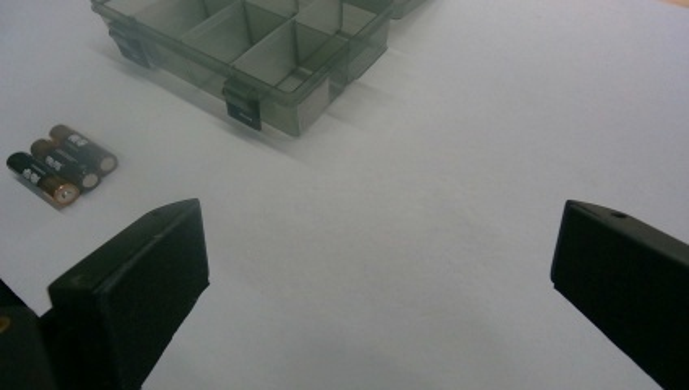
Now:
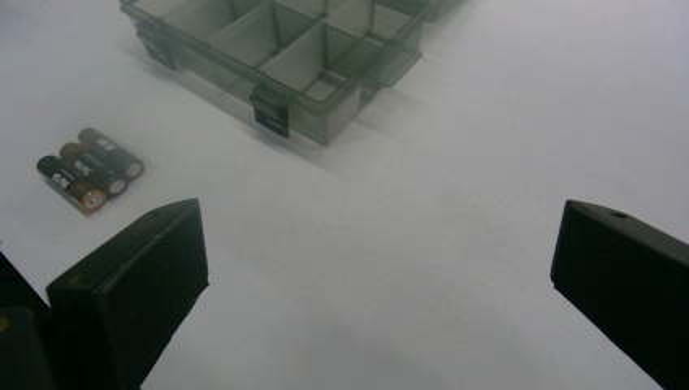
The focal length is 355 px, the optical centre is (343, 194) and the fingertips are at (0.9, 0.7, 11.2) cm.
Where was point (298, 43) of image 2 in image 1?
[268, 38]
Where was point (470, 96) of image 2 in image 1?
[435, 89]
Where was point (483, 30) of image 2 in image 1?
[447, 27]
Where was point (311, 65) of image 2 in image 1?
[282, 61]
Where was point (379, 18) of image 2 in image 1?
[347, 17]
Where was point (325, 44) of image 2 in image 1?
[295, 41]
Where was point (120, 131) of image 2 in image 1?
[92, 127]
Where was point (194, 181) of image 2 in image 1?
[169, 174]
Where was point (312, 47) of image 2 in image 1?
[283, 44]
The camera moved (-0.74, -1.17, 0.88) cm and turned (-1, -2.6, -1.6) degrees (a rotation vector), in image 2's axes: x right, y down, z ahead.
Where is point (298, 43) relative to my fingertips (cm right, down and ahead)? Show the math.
In image 1: (268, 38)
Lens distortion: small, but the shift is too small to rely on once the turn is undone
Estimated depth ≈ 22.8 cm
Right of the camera = (x − centre x) × depth ÷ focal length = (298 − 343) × 22.8 ÷ 355 = -2.9 cm
Down from the camera = (y − centre y) × depth ÷ focal length = (43 − 194) × 22.8 ÷ 355 = -9.7 cm
Offset = (right, down, depth) − fingertips = (-2.9, -9.7, 22.8) − (0.9, 0.7, 11.2) = (-3.8, -10.4, 11.6) cm
Between the fingers? no
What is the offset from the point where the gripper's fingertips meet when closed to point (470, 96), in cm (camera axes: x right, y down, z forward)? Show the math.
In image 1: (435, 89)
Lens distortion: small
Without the rotation = (435, 89) rotated by (1, 2.6, 1.6) degrees = (456, 84)
Shift in x = 456 − 470 = -14 px
Pixels from centre = 456 − 343 = 113 px
Depth = (focal length × move right − pixels from centre × move ahead) ÷ shift = (355 × (-0.74) − 113 × 0.88) ÷ (-14) = (-262.7 − 99.44) ÷ (-14) = -362.14 ÷ (-14) = 25.9 cm
Right of the camera = (x − centre x) × depth ÷ focal length = (470 − 343) × 25.9 ÷ 355 = 9.3 cm
Down from the camera = (y − centre y) × depth ÷ focal length = (96 − 194) × 25.9 ÷ 355 = -7.1 cm
Offset = (right, down, depth) − fingertips = (9.3, -7.1, 25.9) − (0.9, 0.7, 11.2) = (8.4, -7.8, 14.7) cm
Between the fingers? no
